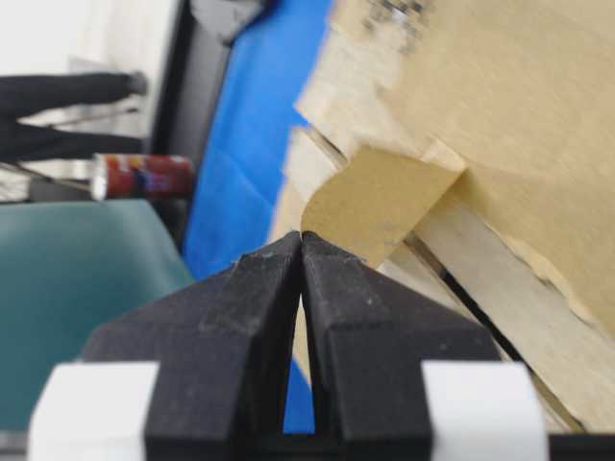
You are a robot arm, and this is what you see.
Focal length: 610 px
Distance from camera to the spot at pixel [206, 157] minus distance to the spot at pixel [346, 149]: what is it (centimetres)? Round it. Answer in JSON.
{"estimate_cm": 38}
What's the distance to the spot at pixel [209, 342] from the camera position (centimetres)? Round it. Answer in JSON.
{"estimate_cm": 7}
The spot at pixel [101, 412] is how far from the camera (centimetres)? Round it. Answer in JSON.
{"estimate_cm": 6}
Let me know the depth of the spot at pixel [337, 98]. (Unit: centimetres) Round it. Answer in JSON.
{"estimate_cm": 23}
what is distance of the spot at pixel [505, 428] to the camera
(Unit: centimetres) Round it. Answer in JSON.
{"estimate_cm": 6}
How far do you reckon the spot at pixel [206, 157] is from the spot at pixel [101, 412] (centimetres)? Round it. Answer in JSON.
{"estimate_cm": 55}
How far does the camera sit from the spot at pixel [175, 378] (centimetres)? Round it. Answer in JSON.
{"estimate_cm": 6}
